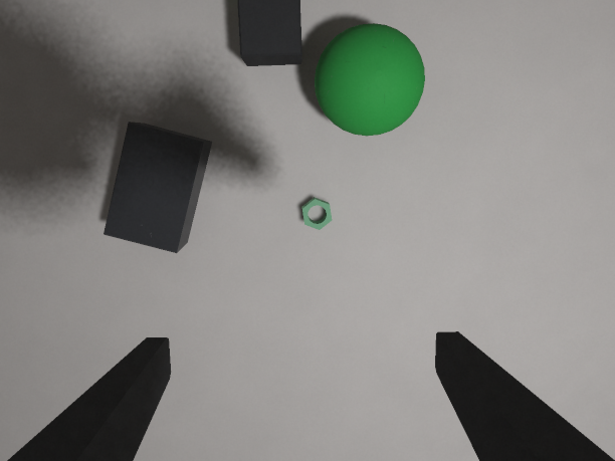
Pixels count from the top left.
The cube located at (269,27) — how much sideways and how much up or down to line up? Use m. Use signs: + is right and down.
[-0.018, -0.120]

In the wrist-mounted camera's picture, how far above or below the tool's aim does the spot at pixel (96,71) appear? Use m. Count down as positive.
-0.099

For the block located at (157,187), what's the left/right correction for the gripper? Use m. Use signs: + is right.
-0.091

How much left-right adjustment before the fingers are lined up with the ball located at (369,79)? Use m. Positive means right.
0.037

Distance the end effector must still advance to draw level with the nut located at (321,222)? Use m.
0.181

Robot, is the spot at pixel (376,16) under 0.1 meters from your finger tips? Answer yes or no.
No.

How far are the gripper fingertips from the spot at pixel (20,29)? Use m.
0.297

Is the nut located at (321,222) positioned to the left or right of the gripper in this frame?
right

